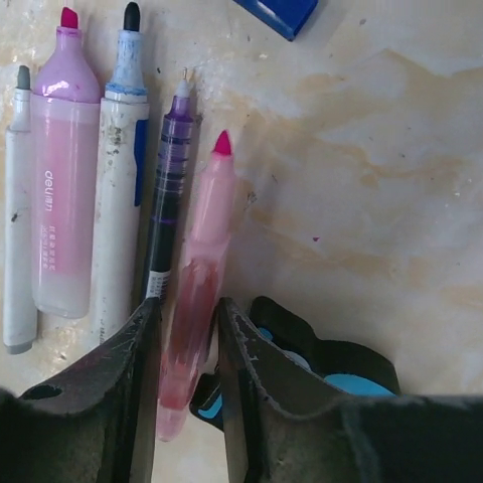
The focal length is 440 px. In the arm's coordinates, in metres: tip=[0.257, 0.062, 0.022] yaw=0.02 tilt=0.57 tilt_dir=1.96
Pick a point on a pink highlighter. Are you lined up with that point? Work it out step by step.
Pink highlighter: pixel (203, 259)
Spot straight below the gripper: (190, 304)
Offset right in the picture ≈ 0.005 m
Offset up in the picture ≈ 0.019 m
Picture right, in the arm's axes = (cos(yaw), sin(yaw)) = (cos(0.02), sin(0.02)) = (1.000, 0.020)
Picture up, in the arm's axes = (-sin(yaw), cos(yaw)) = (-0.020, 1.000)
Move = offset right × picture right + offset up × picture up = 0.005 × (1.000, 0.020) + 0.019 × (-0.020, 1.000) = (0.005, 0.019) m
New position = tip + move = (0.257, 0.062) + (0.005, 0.019) = (0.262, 0.081) m
Length of the move = √(0.005² + 0.019²) = 0.01965 m
Lined up (within 0.02 m)? 0.01965 < 0.02, so yes
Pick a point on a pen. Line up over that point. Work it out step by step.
Pen: pixel (123, 121)
Spot straight below the gripper: (190, 304)
Offset right in the picture ≈ -0.019 m
Offset up in the picture ≈ 0.060 m
Picture right, in the arm's axes = (cos(yaw), sin(yaw)) = (cos(0.02), sin(0.02)) = (1.000, 0.020)
Picture up, in the arm's axes = (-sin(yaw), cos(yaw)) = (-0.020, 1.000)
Move = offset right × picture right + offset up × picture up = -0.019 × (1.000, 0.020) + 0.060 × (-0.020, 1.000) = (-0.020, 0.060) m
New position = tip + move = (0.257, 0.062) + (-0.020, 0.060) = (0.237, 0.122) m
Length of the move = √((-0.020)² + 0.060²) = 0.063 m
Lined up already (within 0.02 m)? 0.063 ≥ 0.02, so no
